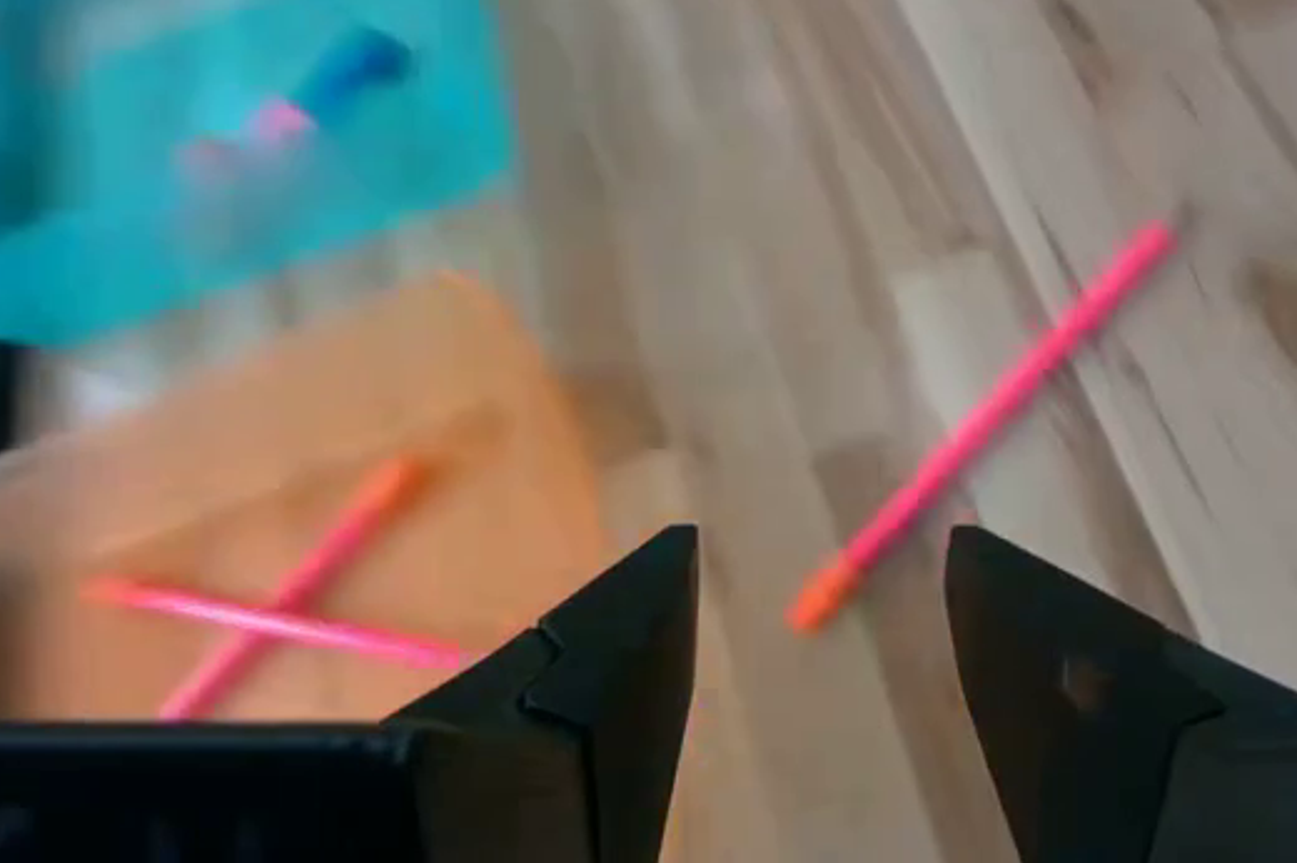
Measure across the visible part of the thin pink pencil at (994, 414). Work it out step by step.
Physical span ≈ 17.3 cm
Opposite edges: (794, 627), (1170, 227)
Apparent span = √((1170 - 794)² + (627 - 227)²) = 549 px
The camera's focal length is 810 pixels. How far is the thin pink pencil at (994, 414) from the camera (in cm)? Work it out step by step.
Distance from the camera = focal length · physical span / apparent span = 810 · 17.3 / 549 = 25.5 cm
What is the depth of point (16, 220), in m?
0.37
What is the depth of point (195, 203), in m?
0.31
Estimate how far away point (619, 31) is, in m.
0.34
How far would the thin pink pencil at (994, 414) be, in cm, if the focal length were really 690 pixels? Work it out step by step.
Distance from the camera = focal length · physical span / apparent span = 690 · 17.3 / 549 = 21.7 cm
